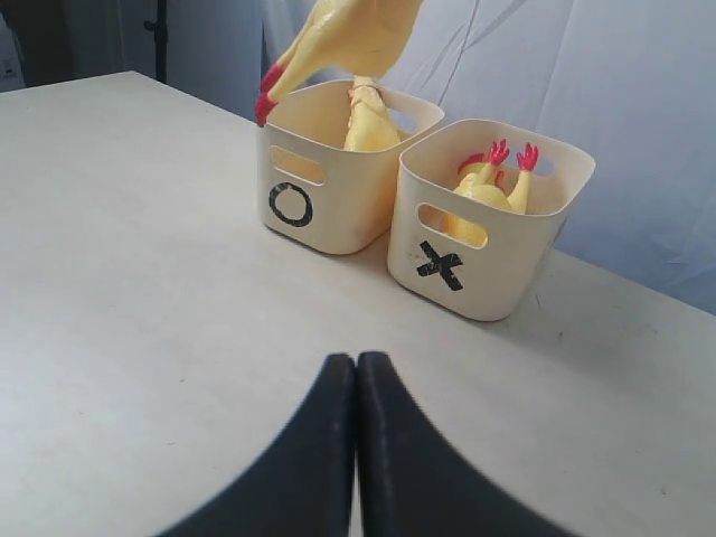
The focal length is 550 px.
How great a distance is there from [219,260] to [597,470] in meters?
0.428

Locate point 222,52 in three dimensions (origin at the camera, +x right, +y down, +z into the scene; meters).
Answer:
(-0.337, -0.486, 1.397)

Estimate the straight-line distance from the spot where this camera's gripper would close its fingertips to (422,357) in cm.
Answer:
43.2

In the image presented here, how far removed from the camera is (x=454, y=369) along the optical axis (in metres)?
0.531

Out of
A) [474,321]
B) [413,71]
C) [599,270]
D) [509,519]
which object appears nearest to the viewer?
[509,519]

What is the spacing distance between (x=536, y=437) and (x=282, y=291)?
288 mm

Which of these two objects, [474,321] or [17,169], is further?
[17,169]

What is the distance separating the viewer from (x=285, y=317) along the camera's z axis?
563mm

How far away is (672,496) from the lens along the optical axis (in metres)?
0.444

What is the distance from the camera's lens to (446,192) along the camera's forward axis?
20.99 inches

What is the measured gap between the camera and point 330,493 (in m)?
0.068

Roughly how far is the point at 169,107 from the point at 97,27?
1.033m

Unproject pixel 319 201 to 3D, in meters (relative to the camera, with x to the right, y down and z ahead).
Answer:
(-0.041, -0.049, 0.621)

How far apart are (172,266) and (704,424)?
550 millimetres

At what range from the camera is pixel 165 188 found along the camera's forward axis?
749 mm

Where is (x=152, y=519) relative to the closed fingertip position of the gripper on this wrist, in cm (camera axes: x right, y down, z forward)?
(-13.6, 15.3, 25.4)

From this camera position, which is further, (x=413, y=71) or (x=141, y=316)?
(x=413, y=71)

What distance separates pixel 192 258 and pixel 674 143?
0.637 metres

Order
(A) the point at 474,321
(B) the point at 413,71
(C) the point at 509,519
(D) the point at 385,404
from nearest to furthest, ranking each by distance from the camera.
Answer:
(C) the point at 509,519 < (D) the point at 385,404 < (A) the point at 474,321 < (B) the point at 413,71

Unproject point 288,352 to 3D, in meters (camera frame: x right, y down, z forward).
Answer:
(-0.064, 0.102, 0.520)

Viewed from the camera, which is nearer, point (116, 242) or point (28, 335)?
point (28, 335)

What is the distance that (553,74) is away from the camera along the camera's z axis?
2.653 ft

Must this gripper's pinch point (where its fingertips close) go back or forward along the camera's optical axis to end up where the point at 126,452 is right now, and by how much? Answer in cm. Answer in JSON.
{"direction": "forward", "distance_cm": 29.3}

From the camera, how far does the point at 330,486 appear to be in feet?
0.229

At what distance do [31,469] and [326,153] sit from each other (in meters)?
0.373

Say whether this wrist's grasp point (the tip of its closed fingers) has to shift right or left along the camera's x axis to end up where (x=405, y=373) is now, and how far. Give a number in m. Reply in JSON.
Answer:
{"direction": "right", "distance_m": 0.047}

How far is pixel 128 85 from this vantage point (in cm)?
105.5
